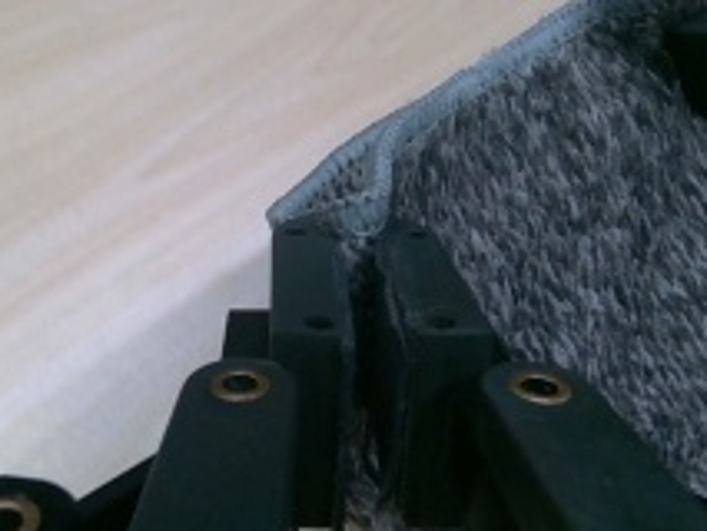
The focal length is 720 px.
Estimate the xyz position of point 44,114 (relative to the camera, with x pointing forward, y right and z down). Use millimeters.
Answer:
(221, -99, -48)

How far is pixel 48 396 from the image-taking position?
17.5cm

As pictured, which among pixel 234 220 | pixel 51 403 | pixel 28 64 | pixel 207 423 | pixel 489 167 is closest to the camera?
pixel 207 423

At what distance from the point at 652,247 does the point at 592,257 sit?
0.054 feet

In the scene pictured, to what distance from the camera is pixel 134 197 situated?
0.209 metres

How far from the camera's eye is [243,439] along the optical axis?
6.4cm

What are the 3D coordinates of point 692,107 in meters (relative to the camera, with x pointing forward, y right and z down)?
(0.153, 0.069, -0.032)

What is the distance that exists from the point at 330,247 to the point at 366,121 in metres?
0.146

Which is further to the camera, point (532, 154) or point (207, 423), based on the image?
point (532, 154)

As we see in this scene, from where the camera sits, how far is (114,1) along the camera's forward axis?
0.253 metres

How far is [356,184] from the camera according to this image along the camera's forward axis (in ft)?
0.372

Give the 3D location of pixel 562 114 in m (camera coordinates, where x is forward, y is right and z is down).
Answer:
(0.147, 0.041, -0.030)

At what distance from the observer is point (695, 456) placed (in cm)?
17.2

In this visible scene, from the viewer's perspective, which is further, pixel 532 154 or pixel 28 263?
pixel 28 263

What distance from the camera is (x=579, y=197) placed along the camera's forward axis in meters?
0.152

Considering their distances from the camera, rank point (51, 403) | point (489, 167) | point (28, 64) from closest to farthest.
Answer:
point (489, 167)
point (51, 403)
point (28, 64)

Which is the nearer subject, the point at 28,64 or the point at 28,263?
the point at 28,263

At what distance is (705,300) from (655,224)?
0.074 ft

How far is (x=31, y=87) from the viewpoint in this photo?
0.226m

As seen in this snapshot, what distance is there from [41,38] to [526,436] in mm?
232

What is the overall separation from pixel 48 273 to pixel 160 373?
44 mm

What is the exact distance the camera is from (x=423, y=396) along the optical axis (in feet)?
0.266

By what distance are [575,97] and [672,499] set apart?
0.103 m
